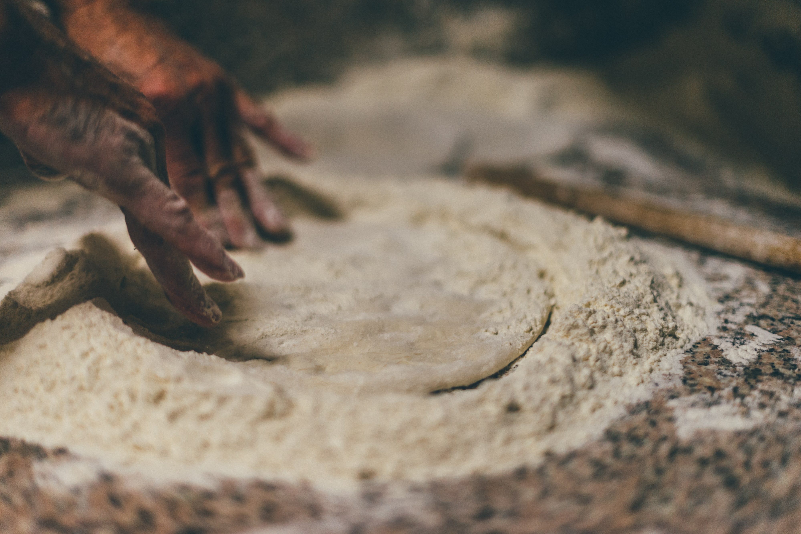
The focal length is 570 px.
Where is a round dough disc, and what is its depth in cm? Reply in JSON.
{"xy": [385, 303], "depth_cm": 37.9}
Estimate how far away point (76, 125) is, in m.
0.270
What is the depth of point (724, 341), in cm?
35.2
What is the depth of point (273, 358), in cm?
32.3
